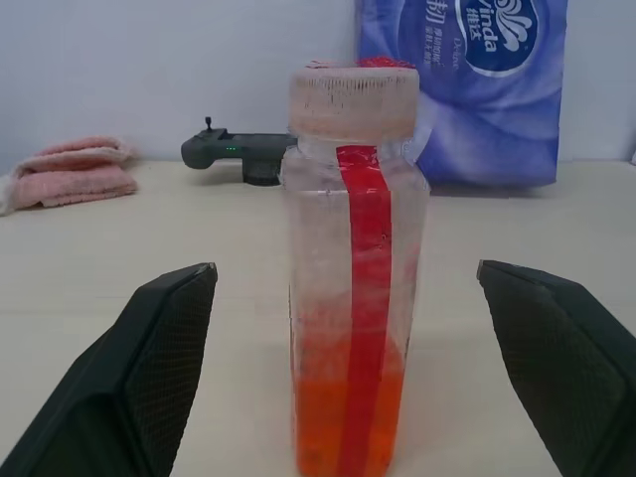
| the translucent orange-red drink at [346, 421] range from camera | 14.1 centimeters |
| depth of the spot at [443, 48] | 43.7 centimeters |
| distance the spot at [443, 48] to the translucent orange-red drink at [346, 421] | 42.9 centimeters |
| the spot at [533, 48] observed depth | 43.6 centimeters |
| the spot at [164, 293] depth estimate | 7.5 centimeters |
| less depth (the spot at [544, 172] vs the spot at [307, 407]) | The spot at [307, 407] |
